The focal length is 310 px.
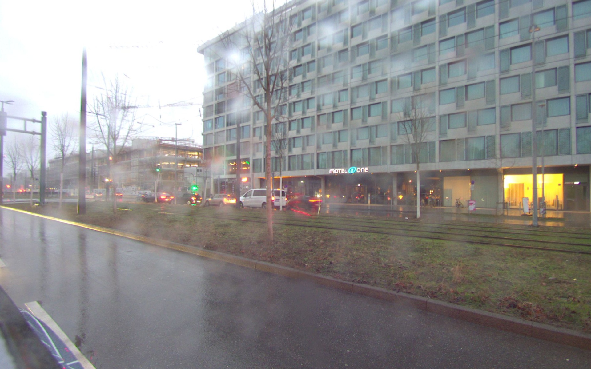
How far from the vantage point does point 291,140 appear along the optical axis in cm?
2263

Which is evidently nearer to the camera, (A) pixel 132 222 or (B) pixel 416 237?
(B) pixel 416 237

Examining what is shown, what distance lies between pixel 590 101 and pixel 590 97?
1.09 feet

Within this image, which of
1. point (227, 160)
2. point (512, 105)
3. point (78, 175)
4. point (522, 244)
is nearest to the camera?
point (522, 244)

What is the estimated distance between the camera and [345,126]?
141 ft

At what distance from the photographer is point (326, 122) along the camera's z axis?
45139mm

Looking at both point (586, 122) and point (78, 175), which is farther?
point (586, 122)

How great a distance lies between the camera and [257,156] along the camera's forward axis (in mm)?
54870

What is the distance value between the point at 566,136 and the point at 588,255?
29.3m

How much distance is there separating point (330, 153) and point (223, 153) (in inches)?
1129

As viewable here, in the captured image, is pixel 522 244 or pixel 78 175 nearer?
pixel 522 244

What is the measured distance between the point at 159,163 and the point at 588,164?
43692 millimetres

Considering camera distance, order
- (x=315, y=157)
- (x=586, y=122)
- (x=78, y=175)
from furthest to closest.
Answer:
1. (x=315, y=157)
2. (x=586, y=122)
3. (x=78, y=175)

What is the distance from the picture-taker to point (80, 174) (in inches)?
687

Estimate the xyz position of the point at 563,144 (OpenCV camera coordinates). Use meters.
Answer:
(24.75, -3.50, 27.92)

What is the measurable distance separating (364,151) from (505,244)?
34.3m

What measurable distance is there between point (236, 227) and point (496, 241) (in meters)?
8.09

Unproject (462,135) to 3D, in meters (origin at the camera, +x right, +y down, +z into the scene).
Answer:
(18.59, -5.04, 33.29)

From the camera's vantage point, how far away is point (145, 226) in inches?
455

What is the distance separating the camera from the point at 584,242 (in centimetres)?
786

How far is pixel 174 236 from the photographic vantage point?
8860 mm

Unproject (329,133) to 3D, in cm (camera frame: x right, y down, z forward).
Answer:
(572, -711, 4506)

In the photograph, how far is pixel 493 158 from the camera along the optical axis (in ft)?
103
